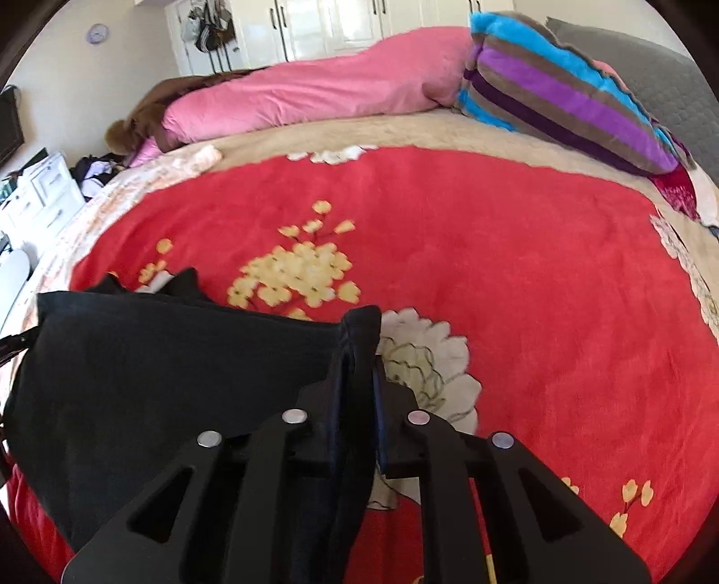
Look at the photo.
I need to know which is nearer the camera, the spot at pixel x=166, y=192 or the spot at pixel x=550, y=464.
The spot at pixel x=550, y=464.

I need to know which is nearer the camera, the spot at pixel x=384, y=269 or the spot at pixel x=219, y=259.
The spot at pixel x=384, y=269.

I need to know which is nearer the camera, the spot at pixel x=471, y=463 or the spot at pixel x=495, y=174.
The spot at pixel x=471, y=463.

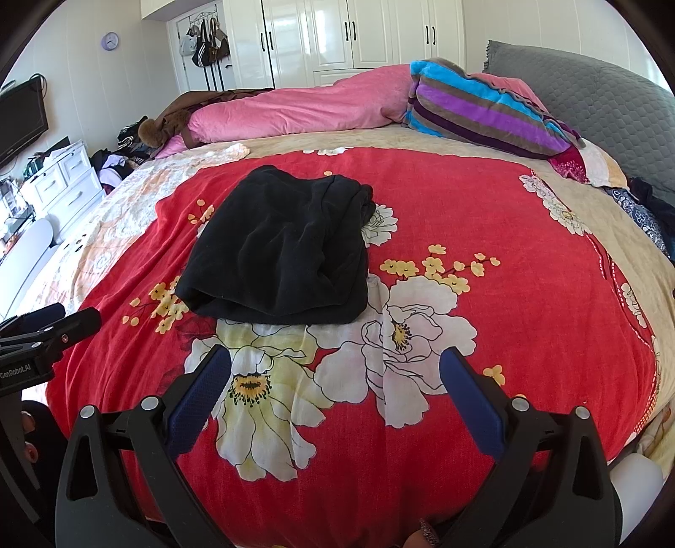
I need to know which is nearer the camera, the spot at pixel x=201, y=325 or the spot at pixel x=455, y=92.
The spot at pixel x=201, y=325.

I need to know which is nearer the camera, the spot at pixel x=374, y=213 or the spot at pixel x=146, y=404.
The spot at pixel x=146, y=404.

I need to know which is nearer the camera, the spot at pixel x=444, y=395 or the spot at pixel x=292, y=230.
The spot at pixel x=444, y=395.

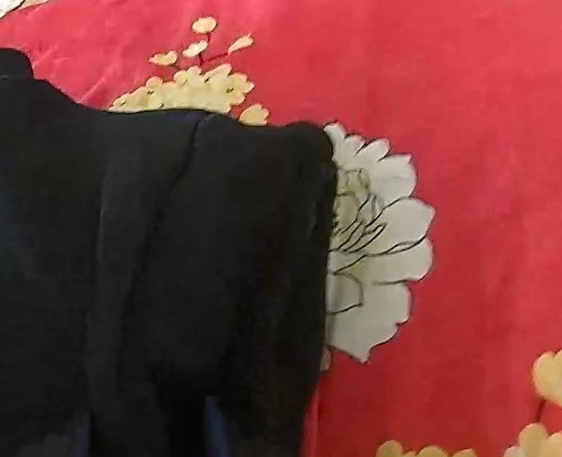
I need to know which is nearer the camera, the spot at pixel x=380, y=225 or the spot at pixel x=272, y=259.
The spot at pixel x=272, y=259.

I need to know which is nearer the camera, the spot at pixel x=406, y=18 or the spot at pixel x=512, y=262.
The spot at pixel x=512, y=262.

